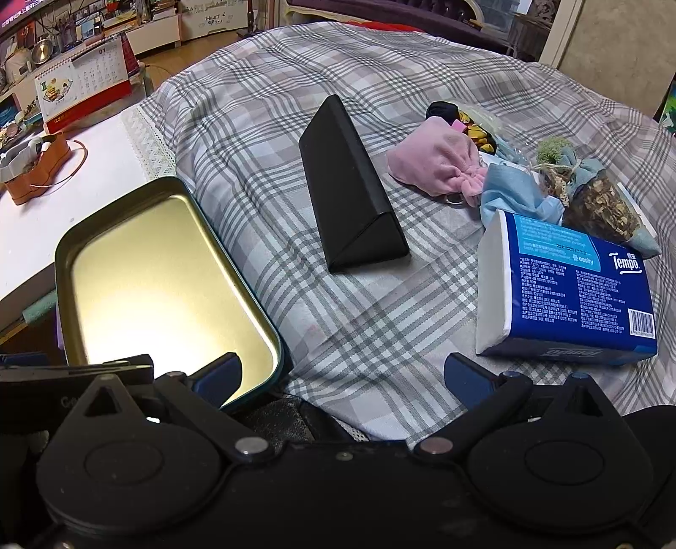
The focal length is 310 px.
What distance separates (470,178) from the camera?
24.9cm

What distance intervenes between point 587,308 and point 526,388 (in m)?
0.137

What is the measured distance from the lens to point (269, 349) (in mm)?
276

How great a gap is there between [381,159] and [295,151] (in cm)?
9.2

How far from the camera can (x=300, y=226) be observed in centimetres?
26.0

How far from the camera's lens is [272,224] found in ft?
0.877

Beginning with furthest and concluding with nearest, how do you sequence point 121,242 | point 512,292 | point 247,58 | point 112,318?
point 247,58, point 121,242, point 112,318, point 512,292

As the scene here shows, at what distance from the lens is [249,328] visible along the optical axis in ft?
0.933

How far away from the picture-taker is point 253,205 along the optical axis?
0.288m

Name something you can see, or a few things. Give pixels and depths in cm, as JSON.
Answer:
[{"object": "black triangular case", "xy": [350, 190], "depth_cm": 22.3}, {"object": "pink cloth pouch", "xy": [435, 162], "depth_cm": 25.2}, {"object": "blue Tempo tissue pack", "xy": [566, 295], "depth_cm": 16.6}, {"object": "light blue cloth", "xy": [513, 196], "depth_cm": 21.3}, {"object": "dried-flower sachet", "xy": [599, 202], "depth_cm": 19.9}]

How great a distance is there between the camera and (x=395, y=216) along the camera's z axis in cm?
20.3

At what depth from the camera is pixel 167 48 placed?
5.502 feet

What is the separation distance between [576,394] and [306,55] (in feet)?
1.945

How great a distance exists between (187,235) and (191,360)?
15.0 cm

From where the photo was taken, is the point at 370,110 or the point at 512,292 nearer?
the point at 512,292

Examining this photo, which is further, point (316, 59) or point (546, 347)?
point (316, 59)

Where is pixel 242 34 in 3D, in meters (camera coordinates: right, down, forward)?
(-0.770, -1.786, 1.728)

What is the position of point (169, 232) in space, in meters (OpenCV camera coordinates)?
(-0.210, -0.053, 0.330)
